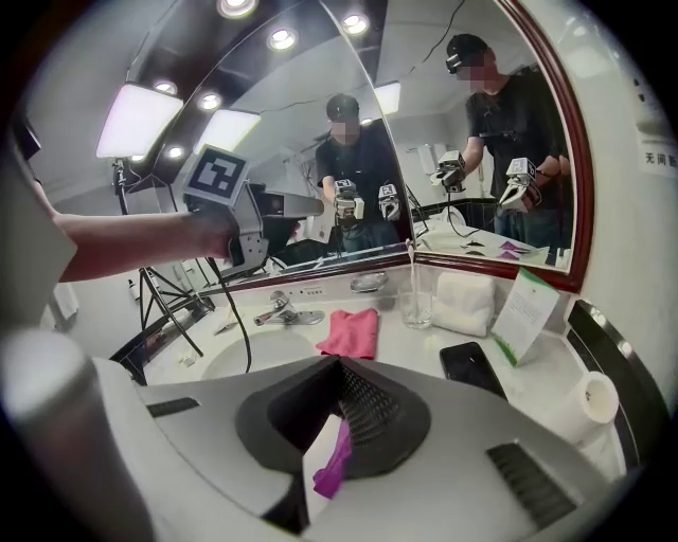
farthest of the metal soap dish @ x=367, y=281 and the spot at pixel x=428, y=265 ... the metal soap dish @ x=367, y=281
farthest of the faucet @ x=284, y=313 and the spot at pixel x=414, y=167 ... the spot at pixel x=414, y=167
farthest of the spot at pixel x=426, y=156 and the spot at pixel x=309, y=284 ... the spot at pixel x=426, y=156
farthest of the spot at pixel x=393, y=321 and the spot at pixel x=360, y=266 ... the spot at pixel x=360, y=266
measured depth of the spot at pixel x=231, y=169 ... 139 millimetres
spatial distance the metal soap dish @ x=367, y=281 to the spot at pixel x=414, y=167 ... 2038 millimetres
